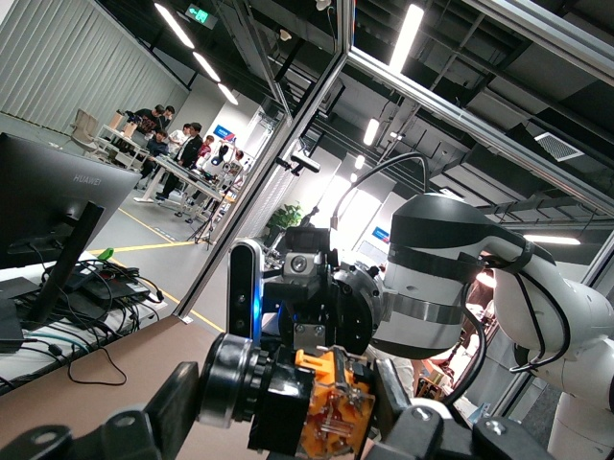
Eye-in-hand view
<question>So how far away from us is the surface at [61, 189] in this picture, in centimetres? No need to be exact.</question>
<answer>80 centimetres</answer>
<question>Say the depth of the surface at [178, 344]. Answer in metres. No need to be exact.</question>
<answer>1.14 metres</answer>
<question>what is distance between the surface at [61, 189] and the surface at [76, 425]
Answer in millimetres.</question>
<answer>476 millimetres</answer>
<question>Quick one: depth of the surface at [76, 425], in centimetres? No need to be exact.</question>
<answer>68 centimetres</answer>
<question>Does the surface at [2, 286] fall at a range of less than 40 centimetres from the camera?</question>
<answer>no</answer>
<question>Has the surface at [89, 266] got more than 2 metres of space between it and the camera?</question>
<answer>no</answer>
